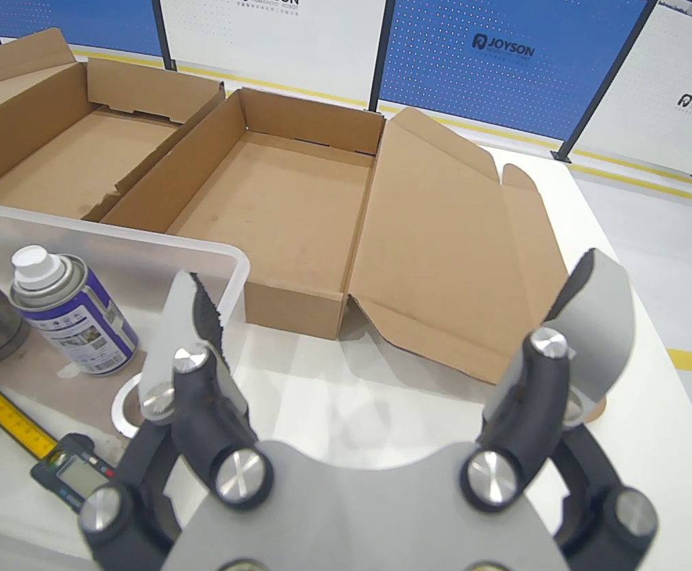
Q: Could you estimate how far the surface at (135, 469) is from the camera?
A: As far as I can tell, the surface at (135, 469) is 3.0 inches from the camera.
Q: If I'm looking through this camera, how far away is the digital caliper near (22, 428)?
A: The depth at the digital caliper near (22, 428) is 9.1 inches.
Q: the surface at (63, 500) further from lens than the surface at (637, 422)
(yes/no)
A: no
